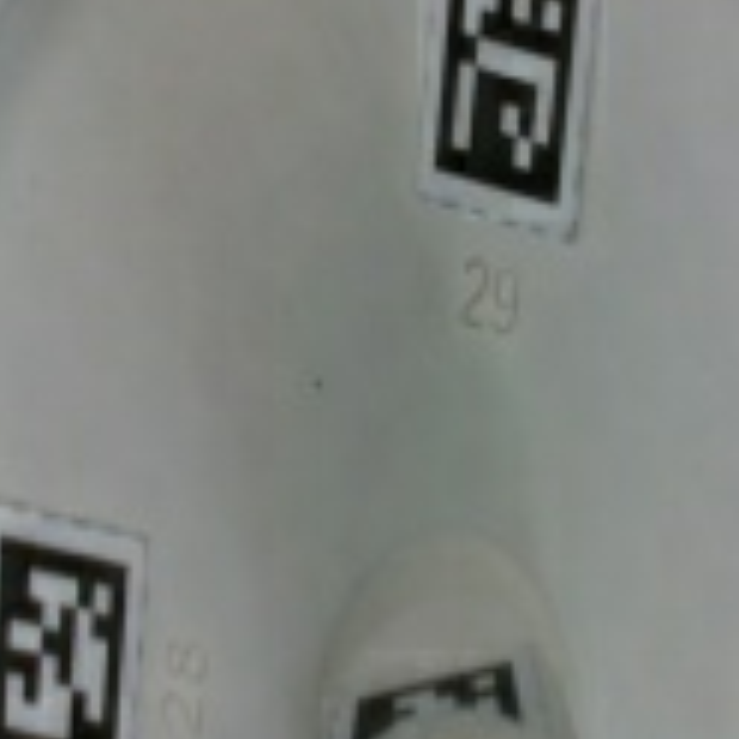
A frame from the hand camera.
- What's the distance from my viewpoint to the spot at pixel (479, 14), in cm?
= 14.7
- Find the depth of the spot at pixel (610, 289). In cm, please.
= 14.8
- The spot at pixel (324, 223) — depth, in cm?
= 15.0
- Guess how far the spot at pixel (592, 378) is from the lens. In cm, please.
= 14.9
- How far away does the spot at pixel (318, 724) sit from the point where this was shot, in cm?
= 15.5
